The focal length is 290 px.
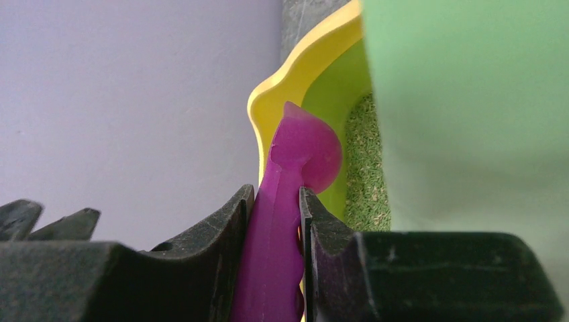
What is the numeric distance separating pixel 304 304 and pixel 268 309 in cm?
1.6

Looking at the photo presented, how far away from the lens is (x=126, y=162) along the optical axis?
49.0 centimetres

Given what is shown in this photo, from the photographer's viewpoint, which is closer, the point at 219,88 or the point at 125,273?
the point at 125,273

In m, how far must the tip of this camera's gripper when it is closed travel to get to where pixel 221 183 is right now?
0.442

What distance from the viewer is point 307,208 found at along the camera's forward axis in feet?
0.376

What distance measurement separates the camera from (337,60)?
291 mm

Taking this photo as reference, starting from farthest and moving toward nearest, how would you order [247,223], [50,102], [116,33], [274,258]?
[116,33], [50,102], [247,223], [274,258]

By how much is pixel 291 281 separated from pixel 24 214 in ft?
0.479

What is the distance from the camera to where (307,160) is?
17.7 centimetres

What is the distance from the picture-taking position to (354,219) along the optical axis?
1.160 feet

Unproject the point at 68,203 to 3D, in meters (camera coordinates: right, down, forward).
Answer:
(-0.349, 0.069, 0.455)

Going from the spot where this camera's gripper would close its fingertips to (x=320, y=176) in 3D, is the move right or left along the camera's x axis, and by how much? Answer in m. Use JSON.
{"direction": "right", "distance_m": 0.025}

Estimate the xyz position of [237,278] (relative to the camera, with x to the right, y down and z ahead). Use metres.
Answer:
(-0.018, 0.041, 0.101)

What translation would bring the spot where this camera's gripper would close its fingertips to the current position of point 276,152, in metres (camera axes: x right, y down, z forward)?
(-0.003, -0.023, 0.027)

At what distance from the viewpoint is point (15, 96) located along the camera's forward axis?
16.41 inches

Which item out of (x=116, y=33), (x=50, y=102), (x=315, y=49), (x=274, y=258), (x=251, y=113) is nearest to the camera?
(x=274, y=258)

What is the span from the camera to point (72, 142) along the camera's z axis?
1.484 ft

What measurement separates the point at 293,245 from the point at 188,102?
480mm

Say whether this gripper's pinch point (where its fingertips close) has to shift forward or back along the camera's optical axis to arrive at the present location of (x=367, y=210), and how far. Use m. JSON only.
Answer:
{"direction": "forward", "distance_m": 0.188}

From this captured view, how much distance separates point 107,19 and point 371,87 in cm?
43.3

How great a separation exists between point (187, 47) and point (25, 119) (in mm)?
270

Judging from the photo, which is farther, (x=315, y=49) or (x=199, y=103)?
(x=199, y=103)

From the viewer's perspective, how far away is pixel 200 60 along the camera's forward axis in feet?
1.764

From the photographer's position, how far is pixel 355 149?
36.2 cm

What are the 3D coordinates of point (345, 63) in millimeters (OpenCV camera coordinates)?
(57, -99, 298)

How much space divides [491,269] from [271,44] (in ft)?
2.040
